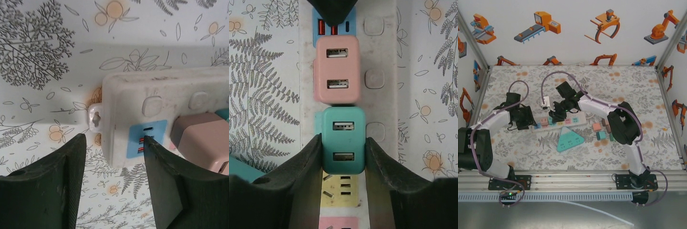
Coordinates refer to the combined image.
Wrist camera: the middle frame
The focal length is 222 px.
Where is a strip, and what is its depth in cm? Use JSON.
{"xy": [382, 52], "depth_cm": 17.3}
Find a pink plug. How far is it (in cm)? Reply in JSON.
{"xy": [337, 68], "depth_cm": 12.8}
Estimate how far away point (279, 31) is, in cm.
20.4
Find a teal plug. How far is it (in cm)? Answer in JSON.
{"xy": [343, 131], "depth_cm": 12.9}
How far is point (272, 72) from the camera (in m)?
0.204
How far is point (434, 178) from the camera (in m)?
0.206
